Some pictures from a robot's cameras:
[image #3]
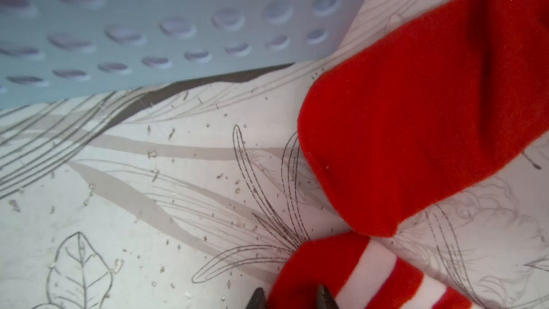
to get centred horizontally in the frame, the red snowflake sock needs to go left.
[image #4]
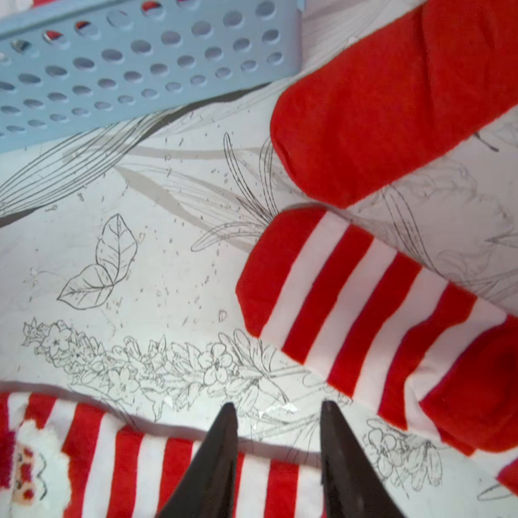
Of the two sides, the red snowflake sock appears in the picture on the right.
